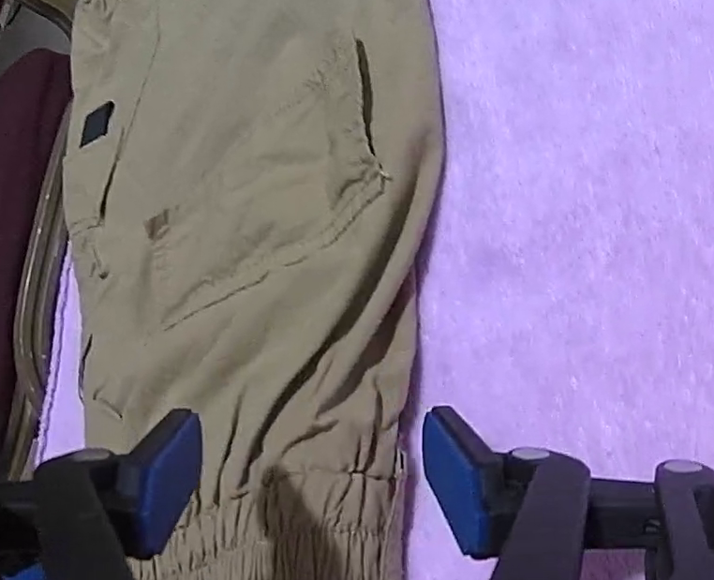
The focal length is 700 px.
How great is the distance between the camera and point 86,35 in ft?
1.50

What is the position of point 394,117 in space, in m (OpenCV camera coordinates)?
(0.012, -0.052, 0.206)

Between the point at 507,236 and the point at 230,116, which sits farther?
the point at 230,116

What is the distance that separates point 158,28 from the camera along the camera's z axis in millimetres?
356

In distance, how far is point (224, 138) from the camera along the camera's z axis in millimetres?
270

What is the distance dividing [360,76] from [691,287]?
0.12 m

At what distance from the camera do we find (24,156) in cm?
46.6

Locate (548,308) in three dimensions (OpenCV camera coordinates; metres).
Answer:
(0.048, 0.005, 0.168)

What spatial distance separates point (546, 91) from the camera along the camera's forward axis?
7.11 inches

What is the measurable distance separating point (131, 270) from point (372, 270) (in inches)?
5.93

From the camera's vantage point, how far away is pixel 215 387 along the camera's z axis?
0.23 metres

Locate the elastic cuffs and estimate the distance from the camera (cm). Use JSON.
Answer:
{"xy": [304, 540], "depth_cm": 18.9}

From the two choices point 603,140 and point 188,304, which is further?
point 188,304

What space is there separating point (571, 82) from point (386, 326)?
8.5 cm

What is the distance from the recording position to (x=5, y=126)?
1.622 feet

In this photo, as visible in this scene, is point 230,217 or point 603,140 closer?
point 603,140

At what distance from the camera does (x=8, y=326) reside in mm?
433
